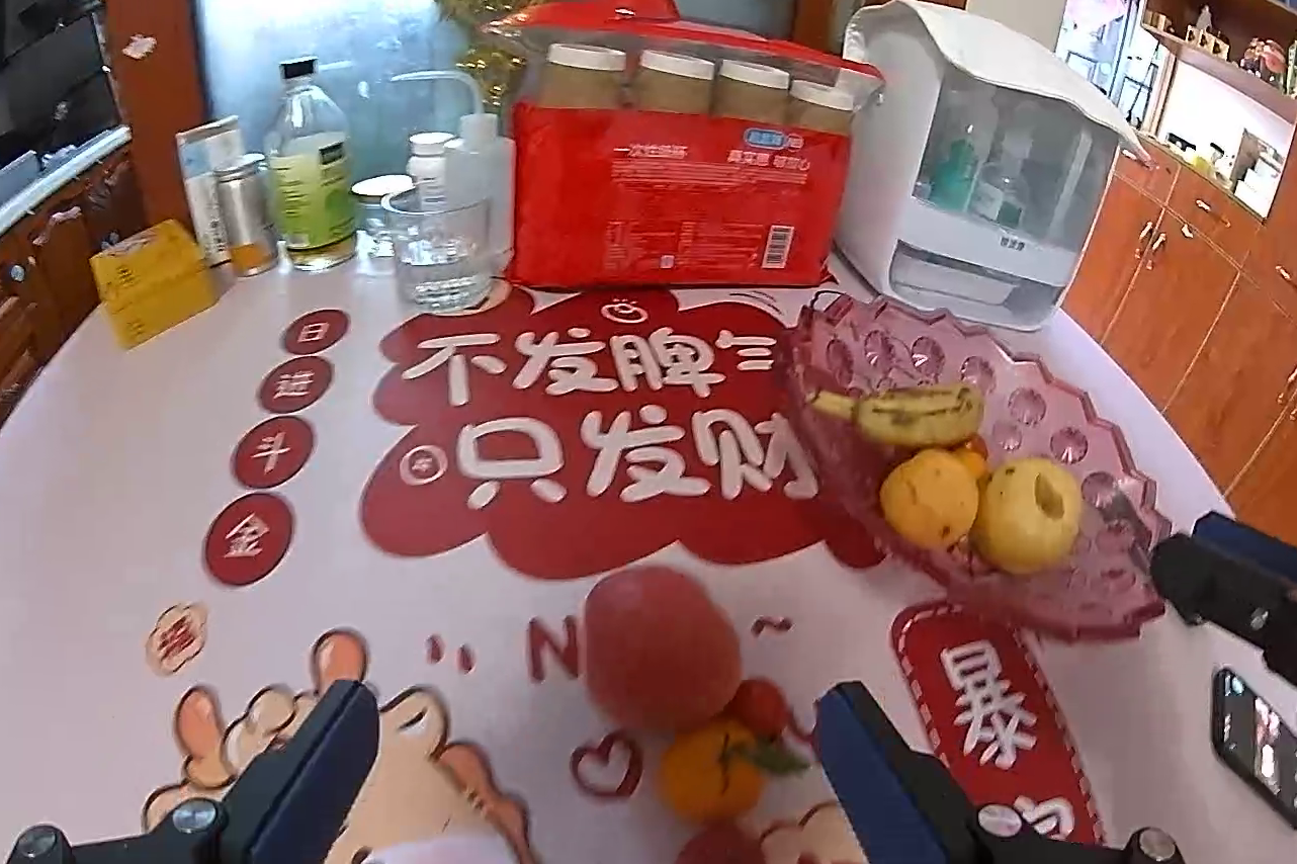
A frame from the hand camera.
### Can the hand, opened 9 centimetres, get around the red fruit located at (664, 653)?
yes

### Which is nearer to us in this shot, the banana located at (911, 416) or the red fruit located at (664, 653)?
the red fruit

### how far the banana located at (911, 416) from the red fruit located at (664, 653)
approximately 19.2 centimetres

